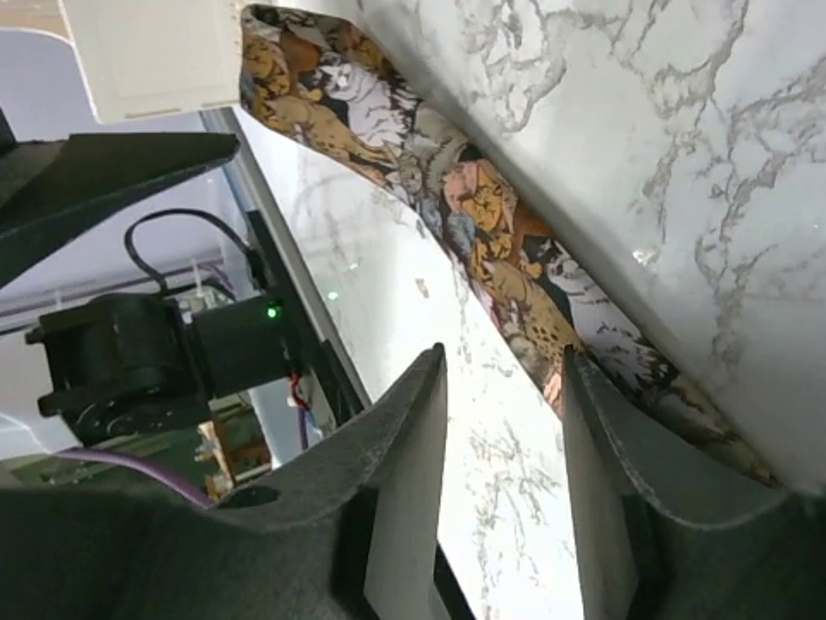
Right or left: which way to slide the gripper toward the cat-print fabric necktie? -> left
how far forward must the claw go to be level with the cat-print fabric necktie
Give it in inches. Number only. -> 3.8
